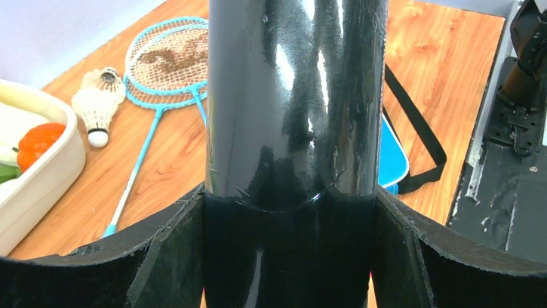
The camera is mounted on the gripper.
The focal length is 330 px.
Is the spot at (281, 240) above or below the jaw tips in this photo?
Below.
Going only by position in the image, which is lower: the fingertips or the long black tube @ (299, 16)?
The fingertips.
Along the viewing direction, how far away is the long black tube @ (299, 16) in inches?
3.6 in.
